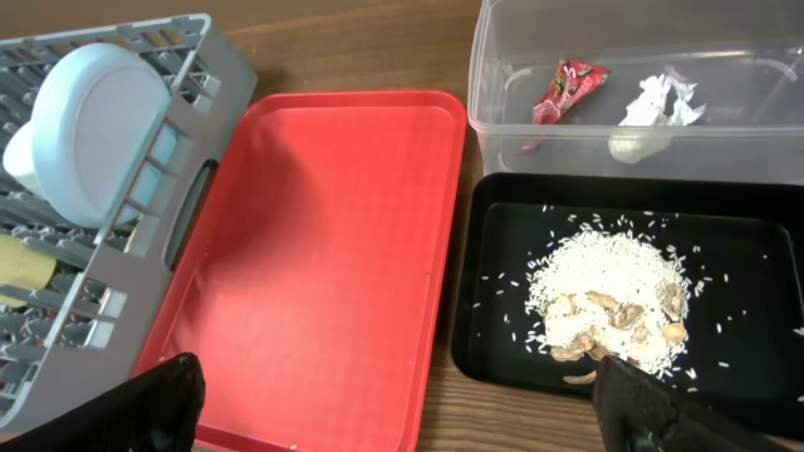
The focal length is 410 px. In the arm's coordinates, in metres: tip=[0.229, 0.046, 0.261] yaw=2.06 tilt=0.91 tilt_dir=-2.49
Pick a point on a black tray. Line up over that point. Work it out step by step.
Black tray: at (738, 219)
Going straight down, the gripper lands at: (470, 415)
Gap right in the picture ≈ 0.239 m
Gap up in the picture ≈ 0.151 m
Picture right, in the arm's axes = (cos(yaw), sin(yaw)) = (cos(2.06), sin(2.06)) = (-0.470, 0.883)
Picture up, in the arm's axes = (-sin(yaw), cos(yaw)) = (-0.883, -0.470)
Move = gap right × picture right + gap up × picture up = 0.239 × (-0.470, 0.883) + 0.151 × (-0.883, -0.470) = (-0.246, 0.140) m
New position = tip + move = (0.229, 0.046) + (-0.246, 0.140) = (-0.017, 0.186) m
Length of the move = √((-0.246)² + 0.140²) = 0.283 m
Lined up before moving (within 0.02 m)? 0.283 ≥ 0.02, so no
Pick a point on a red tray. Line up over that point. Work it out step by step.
Red tray: at (299, 305)
Going straight down, the gripper lands at: (470, 415)
Gap right in the picture ≈ -0.162 m
Gap up in the picture ≈ 0.101 m
Picture right, in the arm's axes = (cos(yaw), sin(yaw)) = (cos(2.06), sin(2.06)) = (-0.470, 0.883)
Picture up, in the arm's axes = (-sin(yaw), cos(yaw)) = (-0.883, -0.470)
Move = gap right × picture right + gap up × picture up = -0.162 × (-0.470, 0.883) + 0.101 × (-0.883, -0.470) = (-0.013, -0.191) m
New position = tip + move = (0.229, 0.046) + (-0.013, -0.191) = (0.216, -0.145) m
Length of the move = √((-0.013)² + (-0.191)²) = 0.191 m
Lined up before moving (within 0.02 m)? 0.191 ≥ 0.02, so no
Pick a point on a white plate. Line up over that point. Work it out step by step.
White plate: at (104, 96)
Going straight down, the gripper lands at: (470, 415)
Gap right in the picture ≈ -0.295 m
Gap up in the picture ≈ 0.254 m
Picture right, in the arm's axes = (cos(yaw), sin(yaw)) = (cos(2.06), sin(2.06)) = (-0.470, 0.883)
Picture up, in the arm's axes = (-sin(yaw), cos(yaw)) = (-0.883, -0.470)
Move = gap right × picture right + gap up × picture up = -0.295 × (-0.470, 0.883) + 0.254 × (-0.883, -0.470) = (-0.086, -0.380) m
New position = tip + move = (0.229, 0.046) + (-0.086, -0.380) = (0.143, -0.334) m
Length of the move = √((-0.086)² + (-0.380)²) = 0.390 m
Lined up before moving (within 0.02 m)? 0.390 ≥ 0.02, so no
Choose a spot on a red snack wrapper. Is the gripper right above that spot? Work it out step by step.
Red snack wrapper: at (579, 79)
Going straight down, the gripper lands at: (470, 415)
Gap right in the picture ≈ 0.141 m
Gap up in the picture ≈ 0.322 m
Picture right, in the arm's axes = (cos(yaw), sin(yaw)) = (cos(2.06), sin(2.06)) = (-0.470, 0.883)
Picture up, in the arm's axes = (-sin(yaw), cos(yaw)) = (-0.883, -0.470)
Move = gap right × picture right + gap up × picture up = 0.141 × (-0.470, 0.883) + 0.322 × (-0.883, -0.470) = (-0.351, -0.027) m
New position = tip + move = (0.229, 0.046) + (-0.351, -0.027) = (-0.122, 0.019) m
Length of the move = √((-0.351)² + (-0.027)²) = 0.352 m
Lined up (within 0.02 m)? 0.352 ≥ 0.02, so no
